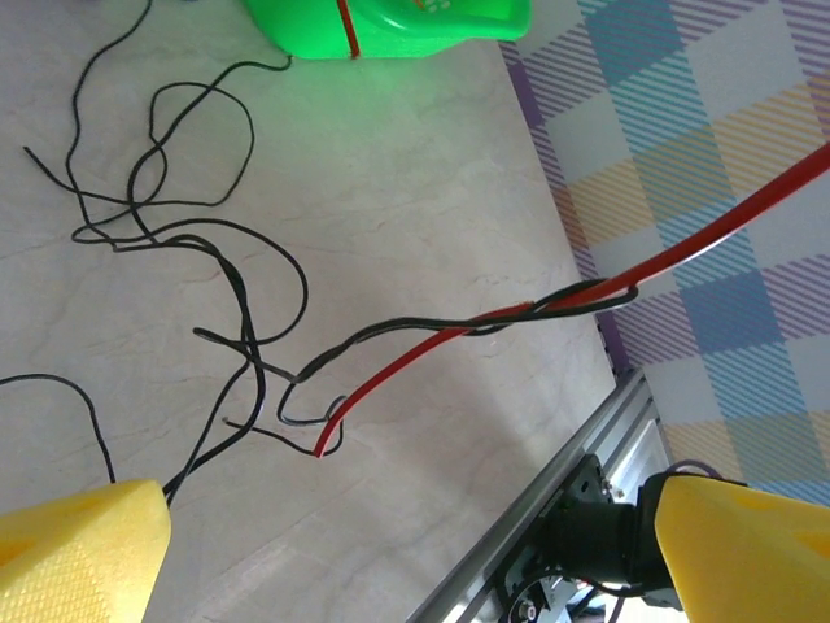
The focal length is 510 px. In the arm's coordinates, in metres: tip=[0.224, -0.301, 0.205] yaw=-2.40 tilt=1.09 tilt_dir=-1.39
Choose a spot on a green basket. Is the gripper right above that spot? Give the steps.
Green basket: at (391, 29)
Going straight down, the gripper lands at: (92, 516)
Error right in the picture: about 0.067 m
Error up in the picture: about 0.253 m
Picture right, in the arm's axes = (cos(yaw), sin(yaw)) = (cos(-2.40), sin(-2.40)) = (-0.737, -0.675)
Picture up, in the arm's axes = (-sin(yaw), cos(yaw)) = (0.675, -0.737)
Move = error right * picture right + error up * picture up = 0.067 * (-0.737, -0.675) + 0.253 * (0.675, -0.737) = (0.121, -0.232) m
Goal = tip + move = (0.224, -0.301) + (0.121, -0.232) = (0.345, -0.533) m
Distance to move = sqrt(0.121^2 + (-0.232)^2) = 0.262 m
Lined up (within 0.02 m)? 0.262 >= 0.02, so no
